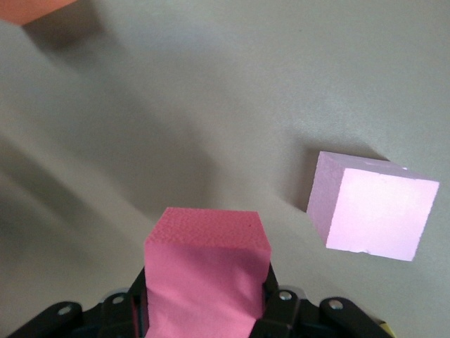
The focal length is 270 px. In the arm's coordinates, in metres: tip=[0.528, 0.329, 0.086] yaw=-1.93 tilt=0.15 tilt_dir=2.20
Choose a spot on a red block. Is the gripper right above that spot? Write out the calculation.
Red block: pixel (207, 271)
Where the gripper would land: (208, 269)
Gap right in the picture ≈ 0.005 m
Gap up in the picture ≈ 0.022 m
Picture right, in the arm's axes = (cos(yaw), sin(yaw)) = (cos(-1.93), sin(-1.93)) = (-0.352, -0.936)
Picture up, in the arm's axes = (-sin(yaw), cos(yaw)) = (0.936, -0.352)
Move = gap right × picture right + gap up × picture up = 0.005 × (-0.352, -0.936) + 0.022 × (0.936, -0.352) = (0.019, -0.012) m
New position = tip + move = (0.528, 0.329) + (0.019, -0.012) = (0.547, 0.317) m
Length of the move = √(0.019² + (-0.012)²) = 0.022 m
Lined up (within 0.02 m)? 0.022 ≥ 0.02, so no
